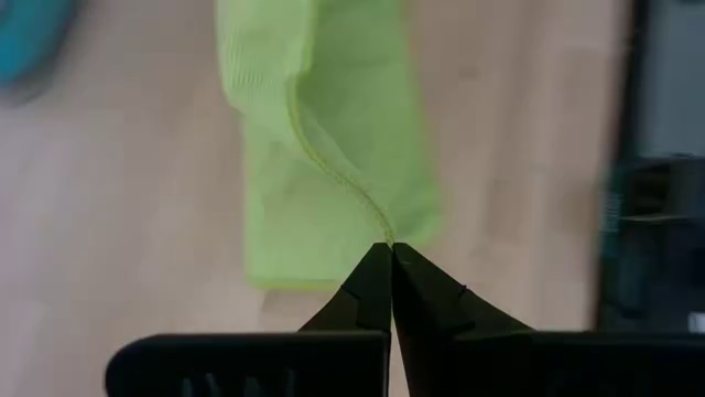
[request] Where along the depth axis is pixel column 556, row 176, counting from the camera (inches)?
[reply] Roughly 11.2 inches
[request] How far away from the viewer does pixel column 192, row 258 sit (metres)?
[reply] Roughly 0.253 metres
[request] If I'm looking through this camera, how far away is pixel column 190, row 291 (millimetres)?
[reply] Roughly 248 millimetres
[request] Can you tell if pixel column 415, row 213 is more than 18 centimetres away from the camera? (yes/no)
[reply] Yes
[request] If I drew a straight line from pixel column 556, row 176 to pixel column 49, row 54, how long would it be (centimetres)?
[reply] Roughly 40.5 centimetres
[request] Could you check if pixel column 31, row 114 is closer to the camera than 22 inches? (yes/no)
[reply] Yes
